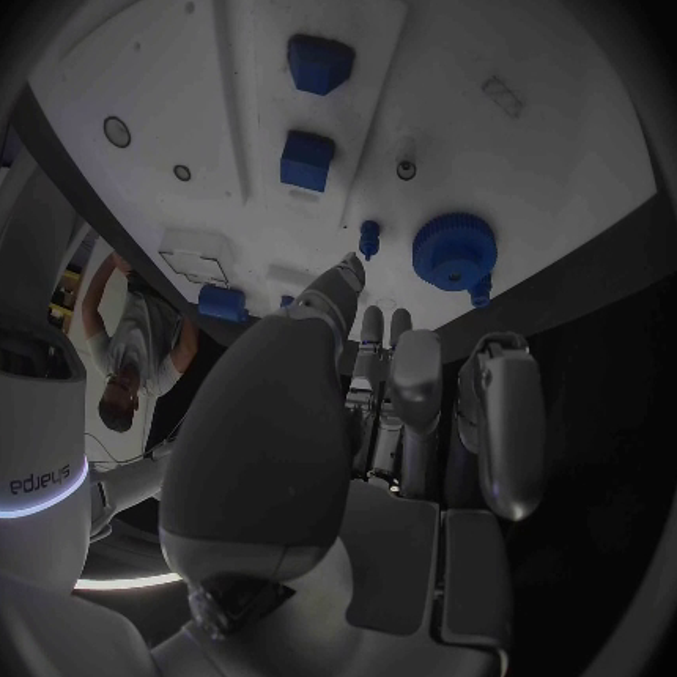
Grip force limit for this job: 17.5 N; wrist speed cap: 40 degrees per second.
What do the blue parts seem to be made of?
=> Plastic
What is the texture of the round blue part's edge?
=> Its edge is ridged with small teeth, like a gear.
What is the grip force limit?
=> 17.5 N
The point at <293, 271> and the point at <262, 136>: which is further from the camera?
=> The point at <293, 271> sits farther back.
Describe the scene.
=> A grey robotic hand reaches toward a pale work surface holding several blue parts, including a round toothed one and some blocky ones. A person in a light T-shirt appears upside down at the left, near a white robot body with a glowing band. The surroundings are mostly dark.
